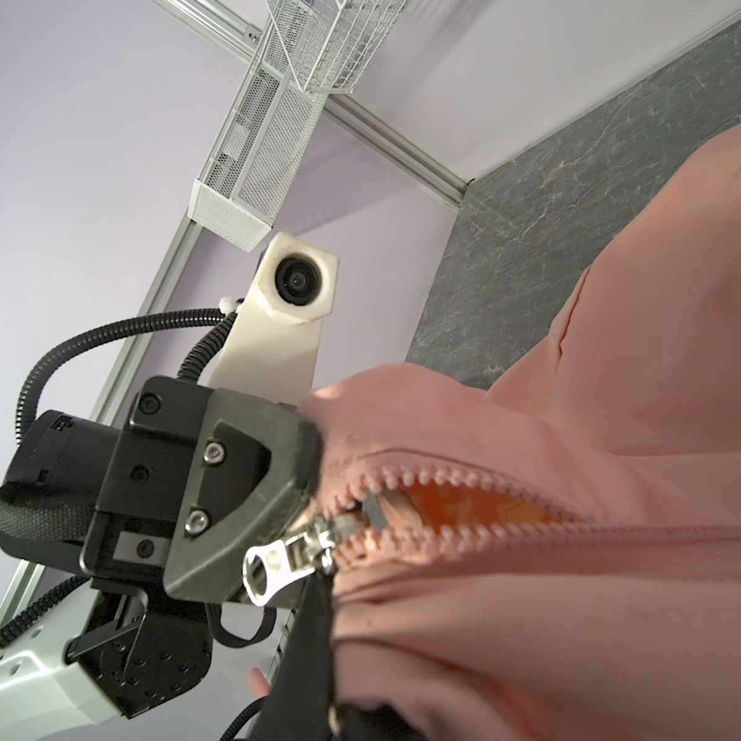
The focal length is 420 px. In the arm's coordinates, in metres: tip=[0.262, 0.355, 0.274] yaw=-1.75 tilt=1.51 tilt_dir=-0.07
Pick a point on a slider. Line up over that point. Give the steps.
Slider: pixel (330, 536)
Spot straight below the gripper: (328, 595)
Offset right in the picture ≈ 0.016 m
Offset up in the picture ≈ 0.002 m
Picture right, in the arm's axes = (cos(yaw), sin(yaw)) = (cos(-1.75), sin(-1.75)) = (-0.178, -0.984)
Picture up, in the arm's axes = (-sin(yaw), cos(yaw)) = (0.984, -0.178)
Move = offset right * picture right + offset up * picture up = 0.016 * (-0.178, -0.984) + 0.002 * (0.984, -0.178) = (-0.001, -0.016) m
Goal = tip + move = (0.262, 0.355) + (-0.001, -0.016) = (0.261, 0.339) m
Length of the move = sqrt((-0.001)^2 + (-0.016)^2) = 0.016 m
Lined up to begin with (within 0.02 m)? 0.016 < 0.02, so yes
